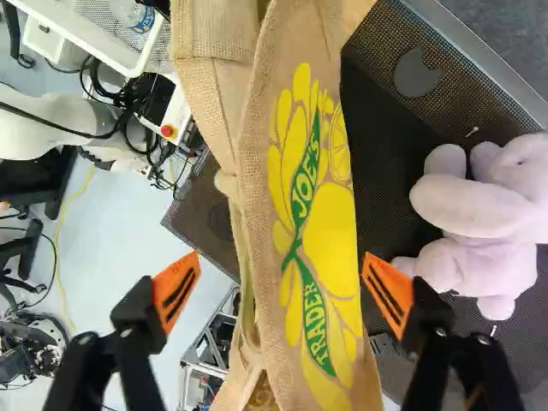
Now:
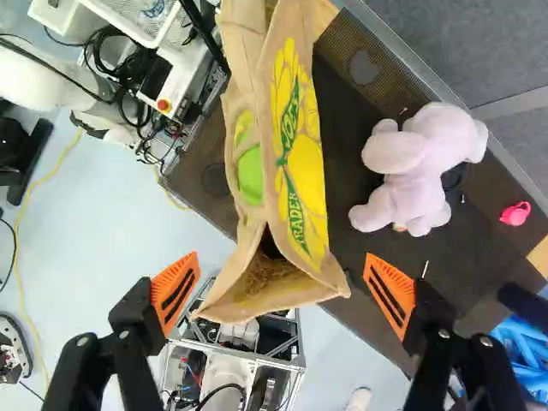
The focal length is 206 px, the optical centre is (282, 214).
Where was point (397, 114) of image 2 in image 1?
[463, 136]
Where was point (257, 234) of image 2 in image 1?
[252, 375]
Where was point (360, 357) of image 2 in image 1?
hidden
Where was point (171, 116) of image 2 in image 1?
[178, 142]
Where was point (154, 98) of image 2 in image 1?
[158, 124]
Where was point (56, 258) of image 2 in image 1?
[91, 268]
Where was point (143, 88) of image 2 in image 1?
[147, 112]
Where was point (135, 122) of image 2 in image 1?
[143, 147]
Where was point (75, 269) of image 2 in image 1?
[109, 278]
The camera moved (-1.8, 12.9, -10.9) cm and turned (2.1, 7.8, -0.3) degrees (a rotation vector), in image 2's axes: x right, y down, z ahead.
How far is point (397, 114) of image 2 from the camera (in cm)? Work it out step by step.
Same point in image 1: (463, 136)
Lens distortion: small
With the camera's turn undone = (463, 136) rotated by (-2.1, -7.8, 0.3) degrees = (417, 152)
Shift in y = 152 - 114 = 38 px
Pixels from centre = 152 - 214 = -62 px
Depth = (focal length * move down - pixels from centre * move ahead) / shift = (206 * 12.9 - (-62) * (-10.9)) / 38 = (2657.4 - 675.8) / 38 = 1981.6 / 38 = 52.1 cm
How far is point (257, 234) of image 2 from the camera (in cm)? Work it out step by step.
Same point in image 1: (252, 375)
Lens distortion: small
With the camera's turn undone = (252, 375) rotated by (-2.1, -7.8, 0.3) degrees = (220, 393)
Shift in y = 393 - 234 = 159 px
Pixels from centre = 393 - 214 = 179 px
Depth = (focal length * move down - pixels from centre * move ahead) / shift = (206 * 12.9 - 179 * (-10.9)) / 159 = (2657.4 - (-1951.1)) / 159 = 4608.5 / 159 = 29.0 cm
